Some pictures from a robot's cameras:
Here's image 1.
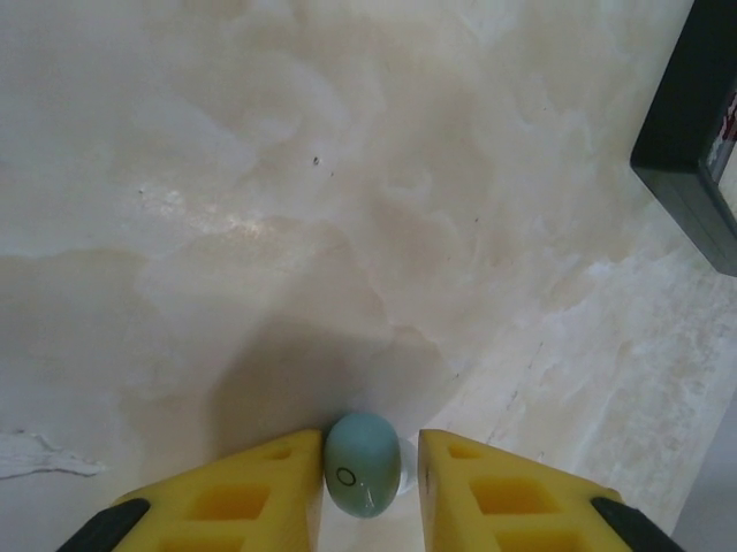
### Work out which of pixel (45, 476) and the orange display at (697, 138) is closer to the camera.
Pixel (45, 476)

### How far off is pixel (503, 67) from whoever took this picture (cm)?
9.5 centimeters

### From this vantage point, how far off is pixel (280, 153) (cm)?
7.0 centimeters

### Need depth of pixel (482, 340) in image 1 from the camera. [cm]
11.8 centimeters

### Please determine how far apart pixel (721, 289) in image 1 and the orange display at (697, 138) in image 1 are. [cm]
15.8 centimeters

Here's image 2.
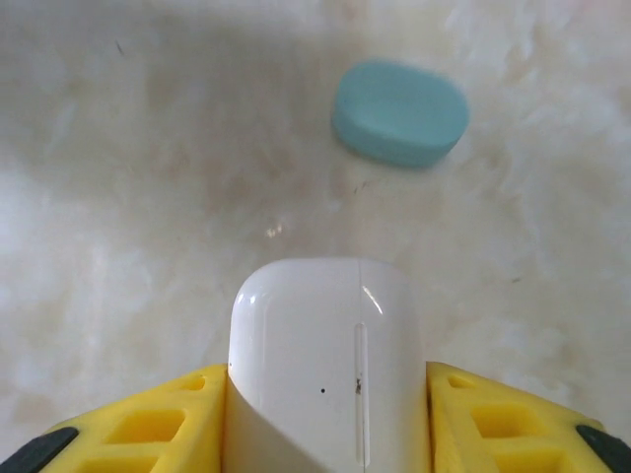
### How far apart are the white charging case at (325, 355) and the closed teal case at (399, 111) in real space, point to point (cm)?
12.2 centimeters

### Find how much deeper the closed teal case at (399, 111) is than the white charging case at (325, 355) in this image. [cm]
8.8 centimeters

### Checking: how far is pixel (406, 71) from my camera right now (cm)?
17.3 centimeters

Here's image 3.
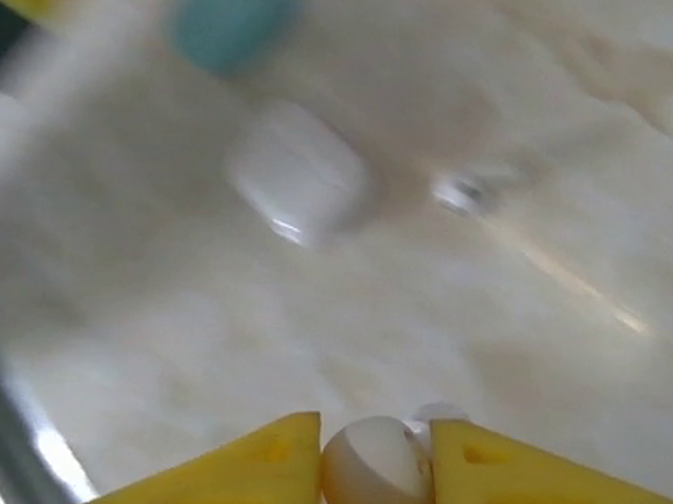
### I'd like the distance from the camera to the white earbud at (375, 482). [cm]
8.4 centimeters

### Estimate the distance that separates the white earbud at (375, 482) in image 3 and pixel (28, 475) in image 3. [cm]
30.8 centimeters

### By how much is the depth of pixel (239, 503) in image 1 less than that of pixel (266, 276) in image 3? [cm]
22.6 centimeters

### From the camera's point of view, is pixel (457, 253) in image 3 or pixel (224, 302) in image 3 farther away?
Pixel (224, 302) in image 3

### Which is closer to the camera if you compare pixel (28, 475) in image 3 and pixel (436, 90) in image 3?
Pixel (436, 90) in image 3

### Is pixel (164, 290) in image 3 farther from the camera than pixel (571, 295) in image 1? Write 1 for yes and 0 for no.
1

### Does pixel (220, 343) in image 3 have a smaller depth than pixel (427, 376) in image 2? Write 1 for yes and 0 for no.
0

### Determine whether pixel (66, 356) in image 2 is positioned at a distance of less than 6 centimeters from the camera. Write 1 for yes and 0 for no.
0

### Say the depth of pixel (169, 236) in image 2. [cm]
16.3 centimeters

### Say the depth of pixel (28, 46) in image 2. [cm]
18.6 centimeters

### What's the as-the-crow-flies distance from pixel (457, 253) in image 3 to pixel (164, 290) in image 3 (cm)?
13.8 centimeters

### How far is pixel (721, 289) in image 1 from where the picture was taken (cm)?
24.4 centimeters

